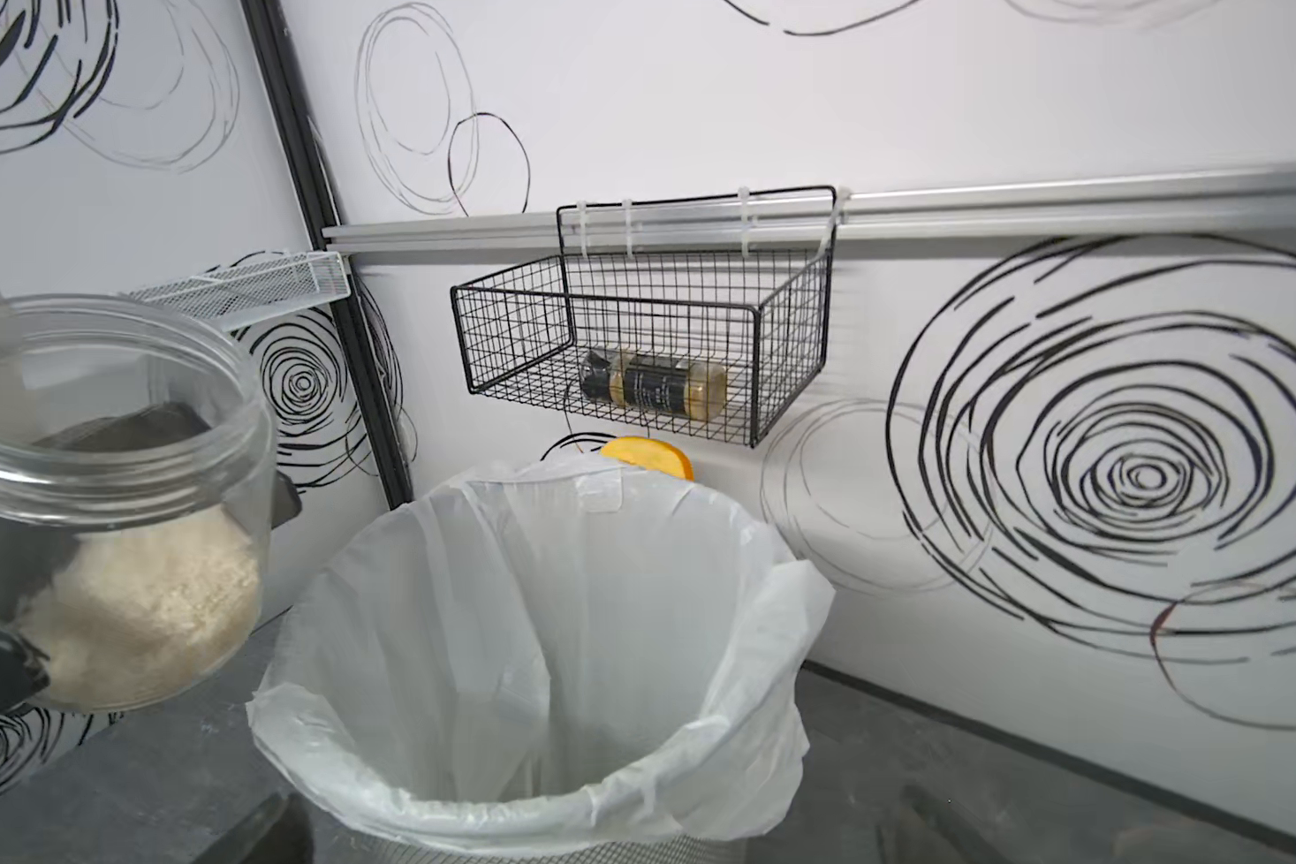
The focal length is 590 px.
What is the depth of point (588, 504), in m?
0.420
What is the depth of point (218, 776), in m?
0.582
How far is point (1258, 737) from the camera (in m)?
0.440
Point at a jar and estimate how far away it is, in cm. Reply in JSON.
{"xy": [88, 465], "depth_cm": 14.3}
